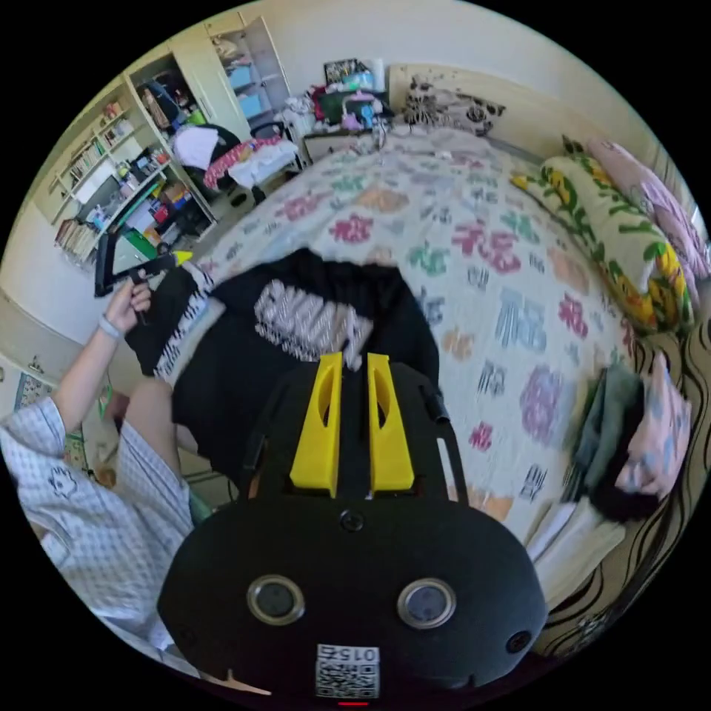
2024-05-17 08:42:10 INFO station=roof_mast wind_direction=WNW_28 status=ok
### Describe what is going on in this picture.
In a bedroom seen through a fisheye lens, a person sits by a bed where a black garment is spread out in front of a gripper with yellow fingers.

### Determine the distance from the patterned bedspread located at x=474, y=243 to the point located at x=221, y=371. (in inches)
29.8

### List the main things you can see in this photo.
There is a bed, a black garment, pillows, folded clothes, shelves of books, a chair, a person and a gripper with yellow fingers.

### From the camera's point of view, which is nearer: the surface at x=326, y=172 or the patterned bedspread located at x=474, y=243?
patterned bedspread located at x=474, y=243

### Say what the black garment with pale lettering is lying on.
On the bed

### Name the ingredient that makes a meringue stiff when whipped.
Egg whites

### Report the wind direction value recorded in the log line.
The recorded wind direction value is WNW_28.

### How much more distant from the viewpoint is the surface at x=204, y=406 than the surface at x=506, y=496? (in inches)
5.9

